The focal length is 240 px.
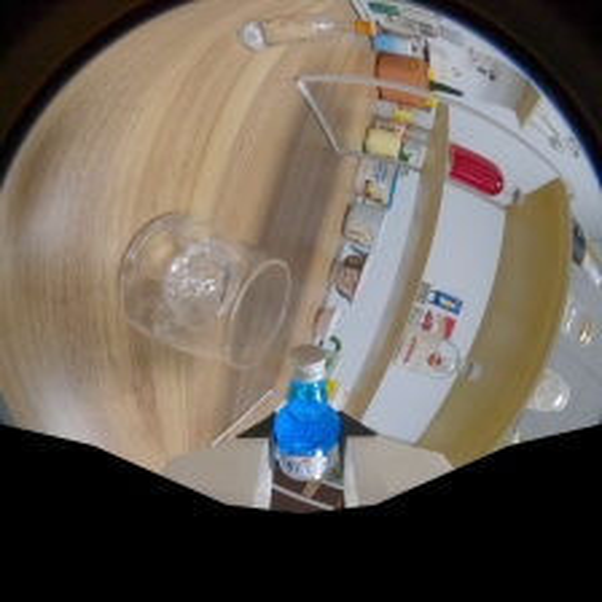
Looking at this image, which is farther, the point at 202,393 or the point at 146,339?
the point at 202,393

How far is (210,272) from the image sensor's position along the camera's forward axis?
0.102 metres

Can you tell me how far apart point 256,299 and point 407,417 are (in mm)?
2425

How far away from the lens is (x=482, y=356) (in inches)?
10.27

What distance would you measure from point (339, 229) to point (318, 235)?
161mm

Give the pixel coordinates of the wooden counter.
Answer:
(122, 149)

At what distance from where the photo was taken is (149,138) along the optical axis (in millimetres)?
82

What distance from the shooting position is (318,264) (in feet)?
1.574

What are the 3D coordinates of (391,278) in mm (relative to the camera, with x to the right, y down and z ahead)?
(764, -209, 1892)

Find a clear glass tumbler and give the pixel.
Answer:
(202, 288)

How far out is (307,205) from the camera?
321mm

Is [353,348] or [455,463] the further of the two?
[353,348]

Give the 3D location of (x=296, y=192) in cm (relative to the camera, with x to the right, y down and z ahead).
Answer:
(-0.5, -14.1, 27.7)

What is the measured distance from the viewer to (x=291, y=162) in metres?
0.236

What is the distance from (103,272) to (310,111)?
0.280 m

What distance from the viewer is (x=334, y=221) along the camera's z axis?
1.592 feet

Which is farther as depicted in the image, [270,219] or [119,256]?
[270,219]

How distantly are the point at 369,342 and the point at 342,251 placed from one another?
153.2 centimetres

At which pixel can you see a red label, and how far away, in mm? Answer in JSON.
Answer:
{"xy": [434, 348], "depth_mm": 175}

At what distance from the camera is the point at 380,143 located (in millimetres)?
479
